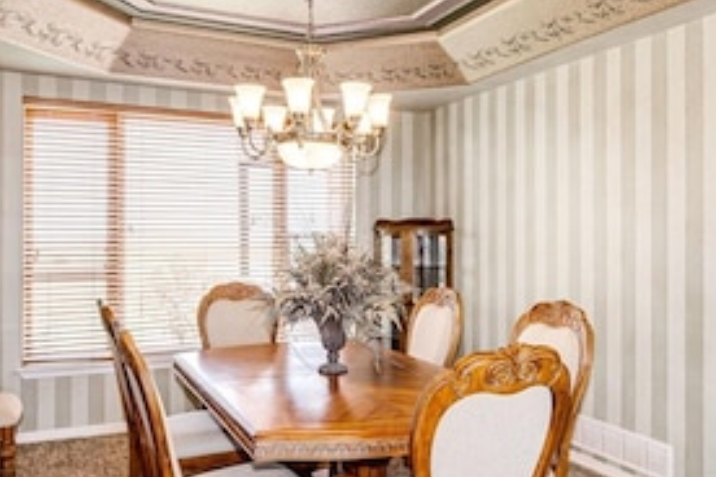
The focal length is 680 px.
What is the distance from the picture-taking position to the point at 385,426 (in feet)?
6.91

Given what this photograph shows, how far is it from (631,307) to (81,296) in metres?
3.58

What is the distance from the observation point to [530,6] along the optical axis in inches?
148

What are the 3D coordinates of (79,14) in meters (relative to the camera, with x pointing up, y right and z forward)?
(1.27, -1.57, 3.91)

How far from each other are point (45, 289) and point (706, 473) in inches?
163

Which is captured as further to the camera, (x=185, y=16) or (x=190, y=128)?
(x=190, y=128)

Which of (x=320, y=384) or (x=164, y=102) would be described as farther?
(x=164, y=102)

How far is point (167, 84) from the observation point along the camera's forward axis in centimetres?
478

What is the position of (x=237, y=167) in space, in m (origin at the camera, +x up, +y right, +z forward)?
(0.54, -0.91, 5.21)

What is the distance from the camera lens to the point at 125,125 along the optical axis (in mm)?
4859

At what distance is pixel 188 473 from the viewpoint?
293cm

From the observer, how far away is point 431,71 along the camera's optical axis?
4.74 m

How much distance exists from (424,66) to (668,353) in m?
2.44

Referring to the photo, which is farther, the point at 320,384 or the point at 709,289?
the point at 709,289

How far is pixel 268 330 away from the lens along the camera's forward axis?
13.7 feet

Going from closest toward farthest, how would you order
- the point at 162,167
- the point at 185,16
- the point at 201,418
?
1. the point at 201,418
2. the point at 185,16
3. the point at 162,167

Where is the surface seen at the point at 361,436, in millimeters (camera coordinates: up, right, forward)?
(-591, 14, 2025)

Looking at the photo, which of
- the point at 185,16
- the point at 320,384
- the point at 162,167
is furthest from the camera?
the point at 162,167

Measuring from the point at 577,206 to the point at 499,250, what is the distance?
2.90 ft

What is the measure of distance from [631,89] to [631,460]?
80.6 inches

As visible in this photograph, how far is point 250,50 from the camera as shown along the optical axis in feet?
15.2

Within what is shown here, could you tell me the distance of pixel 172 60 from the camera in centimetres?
454

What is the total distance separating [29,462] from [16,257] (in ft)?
4.30
